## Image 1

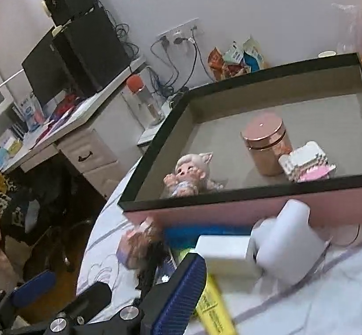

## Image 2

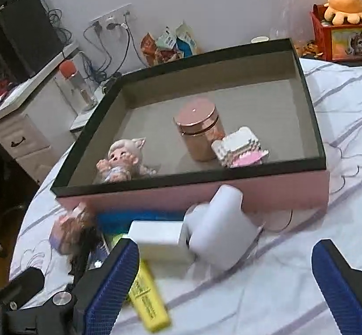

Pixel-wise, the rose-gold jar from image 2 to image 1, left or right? right
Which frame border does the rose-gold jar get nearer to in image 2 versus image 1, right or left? left
